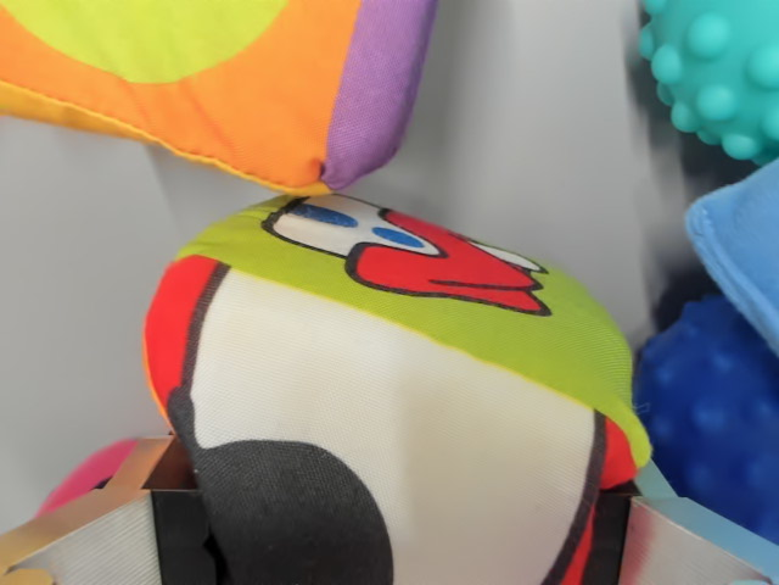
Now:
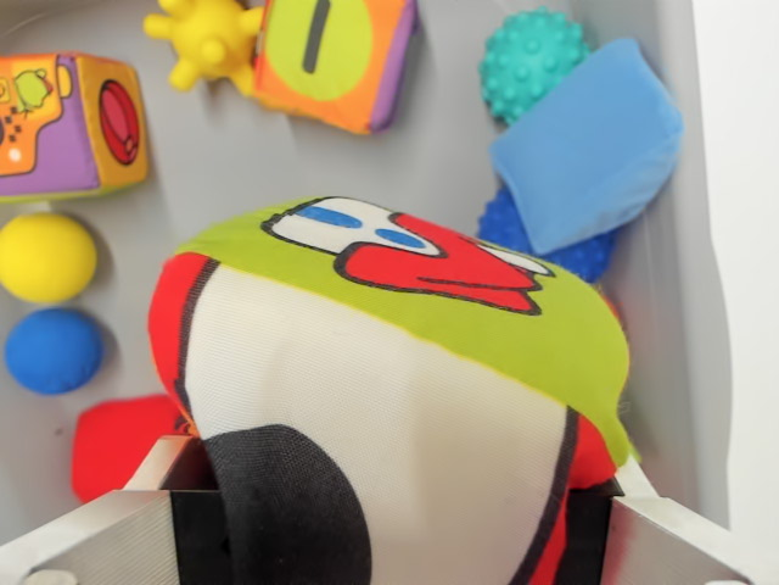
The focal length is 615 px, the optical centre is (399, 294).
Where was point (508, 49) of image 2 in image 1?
out of view
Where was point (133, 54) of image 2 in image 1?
out of view
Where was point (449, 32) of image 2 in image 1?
out of view
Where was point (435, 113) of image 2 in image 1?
[506, 123]
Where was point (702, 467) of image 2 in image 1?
out of view
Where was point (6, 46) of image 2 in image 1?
out of view
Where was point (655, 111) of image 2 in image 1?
out of view
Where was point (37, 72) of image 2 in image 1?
out of view
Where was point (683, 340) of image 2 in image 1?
out of view
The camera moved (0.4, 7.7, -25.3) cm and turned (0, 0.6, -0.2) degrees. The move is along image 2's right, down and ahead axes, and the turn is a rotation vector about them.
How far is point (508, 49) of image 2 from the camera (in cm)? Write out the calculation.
In image 1: out of view, so can't triangulate
Depth ≈ 36.8 cm
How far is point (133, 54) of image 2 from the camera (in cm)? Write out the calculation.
In image 1: out of view, so can't triangulate
Depth ≈ 41.5 cm
